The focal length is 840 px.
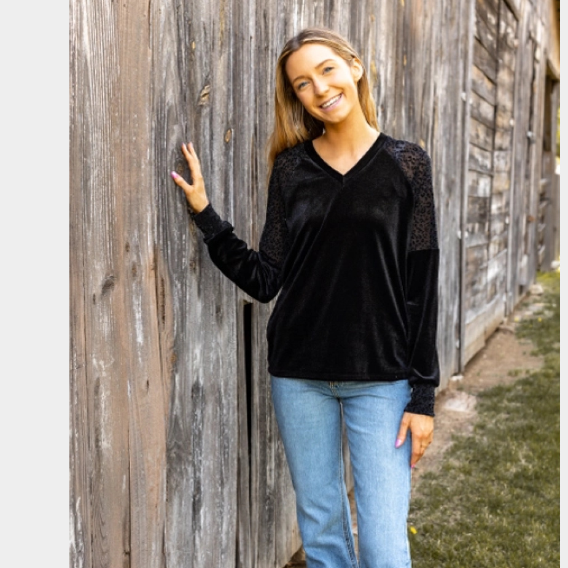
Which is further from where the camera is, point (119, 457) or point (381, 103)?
point (381, 103)

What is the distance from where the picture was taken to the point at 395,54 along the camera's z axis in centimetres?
448

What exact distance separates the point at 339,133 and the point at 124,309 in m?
0.81

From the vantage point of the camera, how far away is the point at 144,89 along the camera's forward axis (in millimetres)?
2198

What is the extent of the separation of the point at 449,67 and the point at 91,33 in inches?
170

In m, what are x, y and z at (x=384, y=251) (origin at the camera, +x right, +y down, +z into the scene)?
(0.28, -0.09, 2.34)

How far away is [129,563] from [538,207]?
11.4 metres

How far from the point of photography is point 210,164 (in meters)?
2.58

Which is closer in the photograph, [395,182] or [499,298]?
[395,182]

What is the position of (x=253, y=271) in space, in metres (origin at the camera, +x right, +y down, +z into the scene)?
(-0.09, -0.04, 2.45)

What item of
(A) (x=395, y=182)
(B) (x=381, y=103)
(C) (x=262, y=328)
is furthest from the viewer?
(B) (x=381, y=103)

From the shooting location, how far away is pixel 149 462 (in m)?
2.32

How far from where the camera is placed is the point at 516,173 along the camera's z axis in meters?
9.88

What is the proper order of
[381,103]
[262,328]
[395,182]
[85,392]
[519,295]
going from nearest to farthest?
[85,392] < [395,182] < [262,328] < [381,103] < [519,295]

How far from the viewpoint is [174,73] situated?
234 cm

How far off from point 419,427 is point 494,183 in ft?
20.8

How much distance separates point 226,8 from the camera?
2.59 metres

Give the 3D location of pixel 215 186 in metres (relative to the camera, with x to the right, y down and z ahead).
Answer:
(-0.21, -0.30, 2.63)

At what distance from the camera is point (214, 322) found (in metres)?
2.68

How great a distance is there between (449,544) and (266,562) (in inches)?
35.6

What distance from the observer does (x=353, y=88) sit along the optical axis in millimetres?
2417

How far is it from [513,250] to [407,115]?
5.47 m

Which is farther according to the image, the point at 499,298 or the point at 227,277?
the point at 499,298
